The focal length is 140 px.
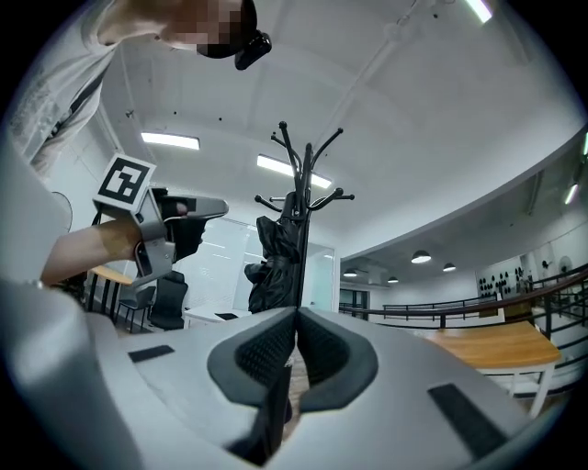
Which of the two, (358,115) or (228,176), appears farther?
(228,176)

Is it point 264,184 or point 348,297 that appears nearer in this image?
point 264,184

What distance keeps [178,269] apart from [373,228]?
409.7 cm

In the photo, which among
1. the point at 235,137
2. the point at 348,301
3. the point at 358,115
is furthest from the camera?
the point at 348,301

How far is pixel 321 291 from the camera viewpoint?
3.304m

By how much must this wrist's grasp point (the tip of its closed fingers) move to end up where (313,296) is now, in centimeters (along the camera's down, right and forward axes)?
(149.7, 44.4, 329.7)

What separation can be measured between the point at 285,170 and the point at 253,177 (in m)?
1.623

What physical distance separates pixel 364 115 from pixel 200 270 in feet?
13.697

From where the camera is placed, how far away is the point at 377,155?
244.8 centimetres

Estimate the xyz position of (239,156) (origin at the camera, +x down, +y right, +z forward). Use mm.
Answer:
(-1844, -1326, 2804)

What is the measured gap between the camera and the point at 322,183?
7.344 feet

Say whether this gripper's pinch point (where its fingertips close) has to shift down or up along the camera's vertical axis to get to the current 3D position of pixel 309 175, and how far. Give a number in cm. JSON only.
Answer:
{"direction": "up", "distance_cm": 26.7}

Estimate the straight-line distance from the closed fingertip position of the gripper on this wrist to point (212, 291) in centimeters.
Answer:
288.4

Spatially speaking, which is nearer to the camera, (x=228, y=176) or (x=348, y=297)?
(x=228, y=176)

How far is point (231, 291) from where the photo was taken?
7.845 ft

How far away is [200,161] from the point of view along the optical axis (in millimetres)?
2879

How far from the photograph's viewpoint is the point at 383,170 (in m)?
2.704

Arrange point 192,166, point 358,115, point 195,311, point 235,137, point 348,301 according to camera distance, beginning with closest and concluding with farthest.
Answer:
point 195,311, point 358,115, point 235,137, point 192,166, point 348,301

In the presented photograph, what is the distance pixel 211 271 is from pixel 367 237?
3280 millimetres

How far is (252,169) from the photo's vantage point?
3121 millimetres

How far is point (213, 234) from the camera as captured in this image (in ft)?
8.754

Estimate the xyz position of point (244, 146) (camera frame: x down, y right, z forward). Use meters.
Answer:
(-1.955, -1.128, 2.597)

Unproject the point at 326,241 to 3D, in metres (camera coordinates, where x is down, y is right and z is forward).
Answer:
(0.146, 0.768, 3.517)

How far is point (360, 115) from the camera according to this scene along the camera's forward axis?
6.024ft

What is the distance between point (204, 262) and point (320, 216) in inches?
118.79

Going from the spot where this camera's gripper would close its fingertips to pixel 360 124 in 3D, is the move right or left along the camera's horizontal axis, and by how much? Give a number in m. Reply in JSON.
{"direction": "right", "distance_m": 1.166}

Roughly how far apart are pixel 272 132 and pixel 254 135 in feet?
1.208
